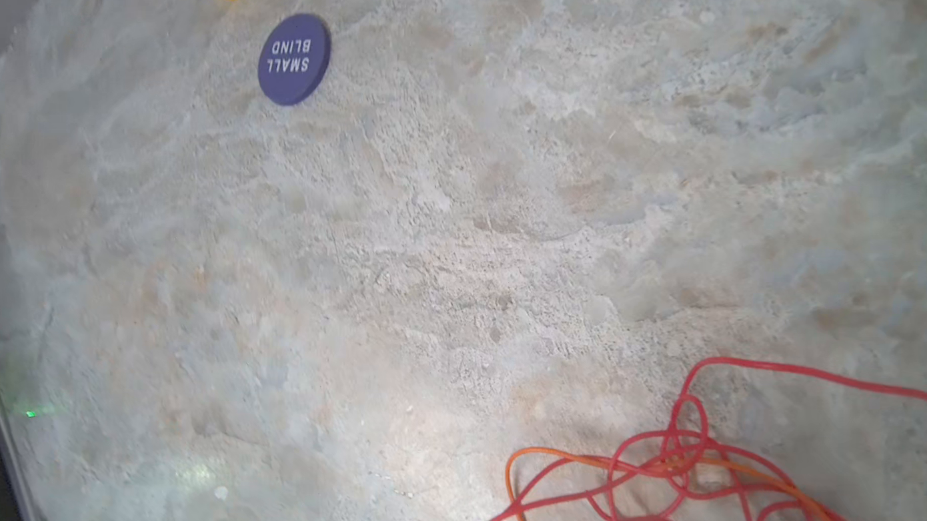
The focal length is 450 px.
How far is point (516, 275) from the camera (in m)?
0.192
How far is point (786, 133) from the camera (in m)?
0.161
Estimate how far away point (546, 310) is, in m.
0.185
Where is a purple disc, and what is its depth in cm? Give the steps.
Position in the image: (297, 47)
Opposite edges: (273, 100), (315, 16)
Size in pixels = √((315 - 273)² + (100 - 16)²) = 94 px
Physical size ≈ 5.0 cm
Distance from the camera = focal length × physical size / size in pixels = 450 × 5.0 / 94 = 23.9 cm
